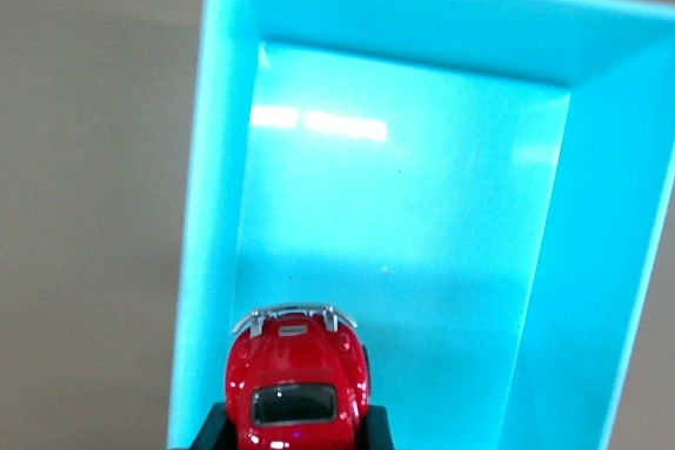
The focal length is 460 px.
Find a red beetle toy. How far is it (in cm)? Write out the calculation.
Location: (296, 424)
Opposite edges: (234, 427), (360, 427)
Apparent span = 360 - 234 = 126 px
Actual span ≈ 3.6 cm
Distance from the camera = focal length * actual span / apparent span = 460 * 3.6 / 126 = 13.1 cm
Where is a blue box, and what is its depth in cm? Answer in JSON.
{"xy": [422, 217], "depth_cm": 32.7}
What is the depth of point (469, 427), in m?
0.353
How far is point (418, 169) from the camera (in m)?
0.322
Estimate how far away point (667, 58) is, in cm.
23.7
